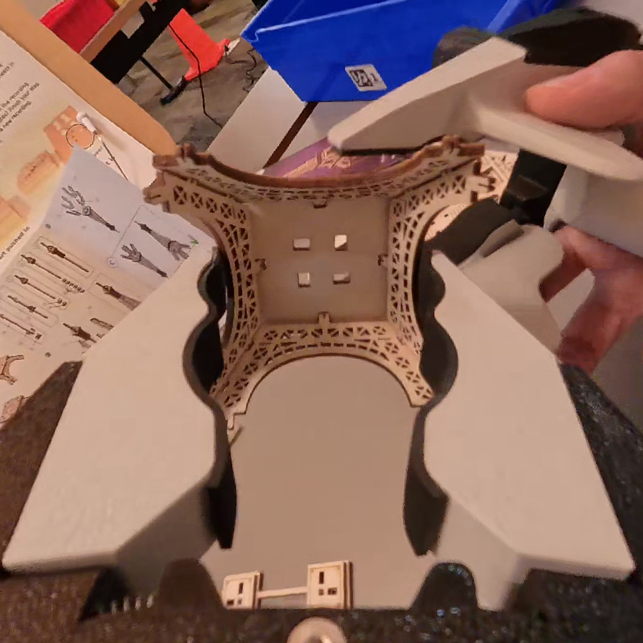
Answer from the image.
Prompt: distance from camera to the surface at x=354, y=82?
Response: Seen from the camera, the surface at x=354, y=82 lies at a depth of 0.507 meters.

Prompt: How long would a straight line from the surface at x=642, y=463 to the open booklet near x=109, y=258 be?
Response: Measured in 3D, the distance from the surface at x=642, y=463 to the open booklet near x=109, y=258 is 0.407 meters.

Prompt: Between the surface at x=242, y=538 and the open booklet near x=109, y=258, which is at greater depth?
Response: As for the surface at x=242, y=538 and the open booklet near x=109, y=258, the farther away is the open booklet near x=109, y=258.

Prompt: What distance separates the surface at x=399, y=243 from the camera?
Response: The surface at x=399, y=243 lies at roughly 0.136 meters from the camera.

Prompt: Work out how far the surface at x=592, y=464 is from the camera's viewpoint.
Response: Seen from the camera, the surface at x=592, y=464 lies at a depth of 0.075 meters.

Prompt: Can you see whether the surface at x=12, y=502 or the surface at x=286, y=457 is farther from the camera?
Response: Comparing the surface at x=12, y=502 with the surface at x=286, y=457, the object at greater depth is the surface at x=286, y=457.

